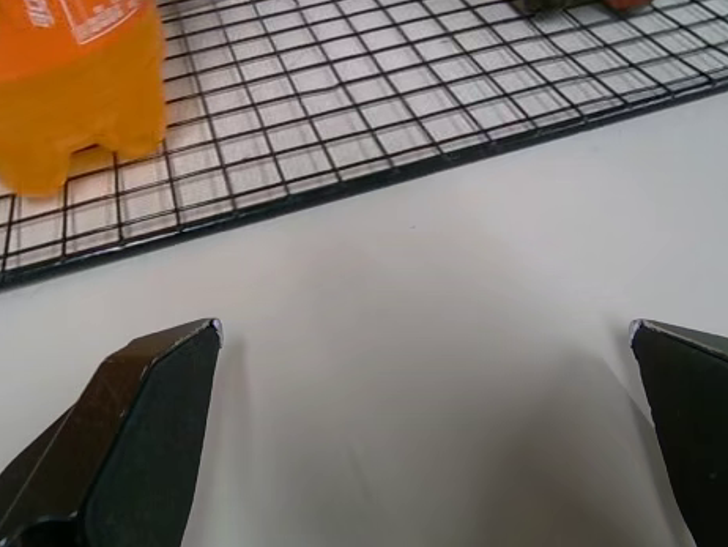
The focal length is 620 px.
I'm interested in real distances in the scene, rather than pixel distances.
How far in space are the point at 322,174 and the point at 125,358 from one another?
0.272 ft

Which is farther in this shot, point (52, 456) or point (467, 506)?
point (467, 506)

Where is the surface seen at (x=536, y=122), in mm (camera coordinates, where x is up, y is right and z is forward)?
(38, 44, 159)

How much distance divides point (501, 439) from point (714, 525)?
0.118 ft

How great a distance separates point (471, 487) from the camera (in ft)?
0.322

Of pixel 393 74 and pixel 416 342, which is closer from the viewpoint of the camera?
pixel 416 342

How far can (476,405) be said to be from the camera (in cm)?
10.8

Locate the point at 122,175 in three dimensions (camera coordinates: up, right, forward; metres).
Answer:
(0.025, -0.061, 0.159)

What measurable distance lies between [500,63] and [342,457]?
0.416 feet

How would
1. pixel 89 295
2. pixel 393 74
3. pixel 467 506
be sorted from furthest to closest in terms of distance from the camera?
1. pixel 393 74
2. pixel 89 295
3. pixel 467 506

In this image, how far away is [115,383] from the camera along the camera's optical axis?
2.93 inches

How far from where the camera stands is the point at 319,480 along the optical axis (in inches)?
3.98

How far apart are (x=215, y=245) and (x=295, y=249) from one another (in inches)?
0.74

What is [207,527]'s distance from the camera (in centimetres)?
9.7

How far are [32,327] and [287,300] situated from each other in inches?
2.10

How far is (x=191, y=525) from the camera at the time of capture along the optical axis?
0.097 metres

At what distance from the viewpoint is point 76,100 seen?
0.452 feet

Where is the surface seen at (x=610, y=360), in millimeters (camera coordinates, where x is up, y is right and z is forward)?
(-16, 45, 112)

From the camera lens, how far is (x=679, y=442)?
8.5cm

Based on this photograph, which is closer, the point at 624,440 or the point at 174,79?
the point at 624,440

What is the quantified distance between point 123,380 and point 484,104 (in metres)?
0.125

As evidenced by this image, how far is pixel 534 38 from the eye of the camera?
0.188 meters

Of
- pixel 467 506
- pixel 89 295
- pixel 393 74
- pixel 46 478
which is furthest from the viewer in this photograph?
pixel 393 74
